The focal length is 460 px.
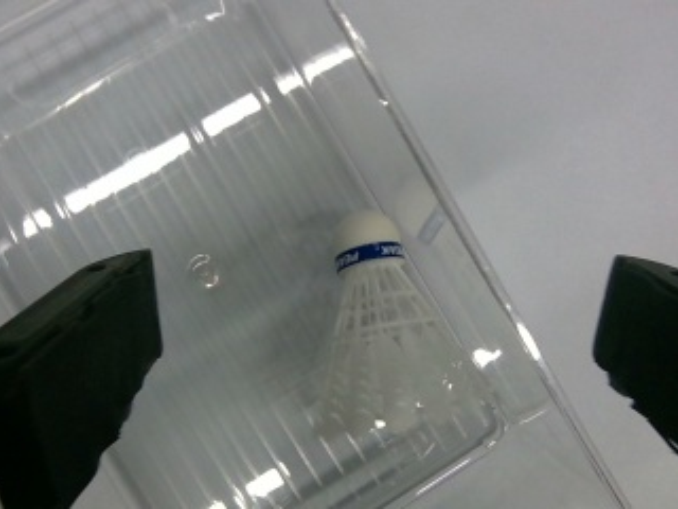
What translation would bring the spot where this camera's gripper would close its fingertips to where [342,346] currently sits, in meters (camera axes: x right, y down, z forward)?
(-0.007, 0.030, 0.075)

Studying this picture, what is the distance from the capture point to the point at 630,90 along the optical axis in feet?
0.66

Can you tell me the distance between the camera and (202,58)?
0.18 m

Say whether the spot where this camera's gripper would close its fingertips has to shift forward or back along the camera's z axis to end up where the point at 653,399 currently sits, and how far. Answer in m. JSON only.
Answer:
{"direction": "back", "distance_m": 0.036}

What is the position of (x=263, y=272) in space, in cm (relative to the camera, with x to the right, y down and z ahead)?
(-3.1, 0.7, 18.9)

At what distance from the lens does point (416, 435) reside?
7.62 inches

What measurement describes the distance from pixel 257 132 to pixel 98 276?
12.1 centimetres

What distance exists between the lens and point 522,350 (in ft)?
0.65

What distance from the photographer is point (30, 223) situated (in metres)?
0.18

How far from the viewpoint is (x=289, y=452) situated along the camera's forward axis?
0.19m

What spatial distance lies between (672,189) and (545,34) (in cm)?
8.8

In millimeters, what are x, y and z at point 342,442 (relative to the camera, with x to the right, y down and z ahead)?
(1, 78, 192)

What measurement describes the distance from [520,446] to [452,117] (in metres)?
0.14

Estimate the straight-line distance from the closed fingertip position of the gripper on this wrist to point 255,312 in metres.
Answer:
0.09

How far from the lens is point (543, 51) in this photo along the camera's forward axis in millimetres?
196

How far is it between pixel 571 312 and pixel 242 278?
14.1 centimetres

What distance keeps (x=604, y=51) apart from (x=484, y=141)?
6.7 centimetres

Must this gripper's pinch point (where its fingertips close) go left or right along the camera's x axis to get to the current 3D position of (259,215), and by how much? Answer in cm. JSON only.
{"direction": "left", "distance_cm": 4.1}

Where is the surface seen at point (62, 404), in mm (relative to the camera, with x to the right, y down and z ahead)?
(-39, 21, 64)

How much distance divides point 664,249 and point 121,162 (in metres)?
0.23

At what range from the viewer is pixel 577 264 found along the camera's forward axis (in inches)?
7.85

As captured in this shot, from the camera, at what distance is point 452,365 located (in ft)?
0.64
